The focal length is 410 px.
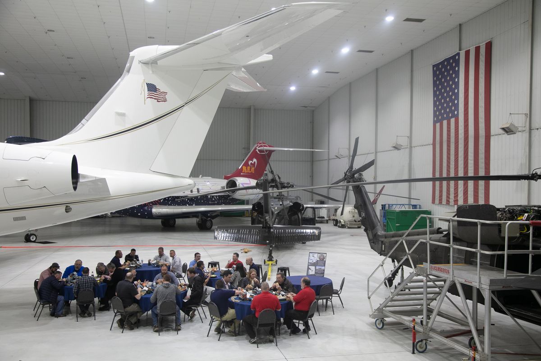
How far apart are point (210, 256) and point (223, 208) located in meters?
7.02

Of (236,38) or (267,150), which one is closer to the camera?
(236,38)

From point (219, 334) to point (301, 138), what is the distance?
29878mm

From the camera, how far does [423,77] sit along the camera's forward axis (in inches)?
800

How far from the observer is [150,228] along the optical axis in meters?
26.4

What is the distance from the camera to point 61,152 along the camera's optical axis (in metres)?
5.12

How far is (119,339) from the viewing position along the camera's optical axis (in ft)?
24.4

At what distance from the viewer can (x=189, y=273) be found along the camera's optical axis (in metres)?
9.16

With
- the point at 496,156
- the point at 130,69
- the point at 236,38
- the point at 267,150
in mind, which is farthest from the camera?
the point at 267,150

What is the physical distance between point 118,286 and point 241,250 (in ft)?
31.8

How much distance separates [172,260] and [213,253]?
18.4 feet

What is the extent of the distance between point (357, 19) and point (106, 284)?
47.9ft

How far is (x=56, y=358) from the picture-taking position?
6.50m

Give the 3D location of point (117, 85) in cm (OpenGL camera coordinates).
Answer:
(-217, 134, -589)

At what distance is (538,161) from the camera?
1400 cm

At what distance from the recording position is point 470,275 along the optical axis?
591 centimetres

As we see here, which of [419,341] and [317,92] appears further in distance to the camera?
[317,92]

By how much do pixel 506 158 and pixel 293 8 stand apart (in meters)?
13.8

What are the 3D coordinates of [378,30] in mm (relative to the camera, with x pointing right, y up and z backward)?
(4911, 6838, -18875)

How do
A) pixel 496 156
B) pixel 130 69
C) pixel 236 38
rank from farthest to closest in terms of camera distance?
pixel 496 156
pixel 130 69
pixel 236 38

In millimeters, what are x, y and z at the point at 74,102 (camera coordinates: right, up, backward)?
(-15547, 6172, -32938)

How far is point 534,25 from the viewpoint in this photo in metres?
14.0

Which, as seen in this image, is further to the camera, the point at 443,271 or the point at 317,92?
the point at 317,92
